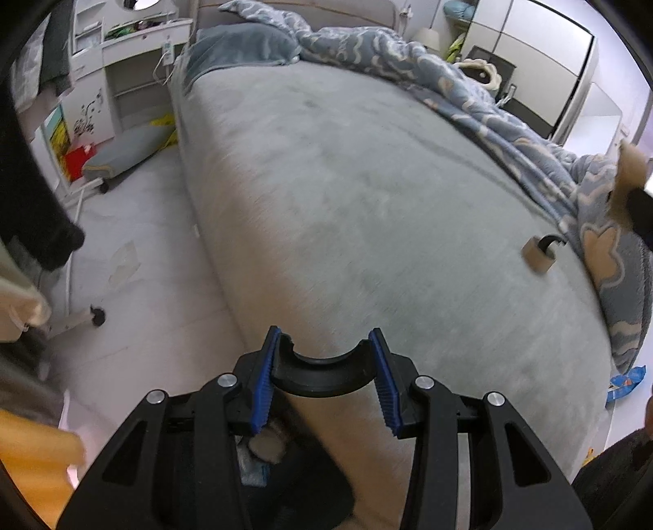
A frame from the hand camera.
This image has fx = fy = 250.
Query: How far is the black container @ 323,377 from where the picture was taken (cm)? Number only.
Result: 10.3
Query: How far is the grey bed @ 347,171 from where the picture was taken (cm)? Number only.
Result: 24.4
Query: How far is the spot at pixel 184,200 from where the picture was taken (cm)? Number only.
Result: 76.4
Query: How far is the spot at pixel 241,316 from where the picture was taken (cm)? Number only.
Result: 29.7
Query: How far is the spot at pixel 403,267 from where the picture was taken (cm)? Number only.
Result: 18.0
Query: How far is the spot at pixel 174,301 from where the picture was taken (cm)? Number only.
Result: 55.8
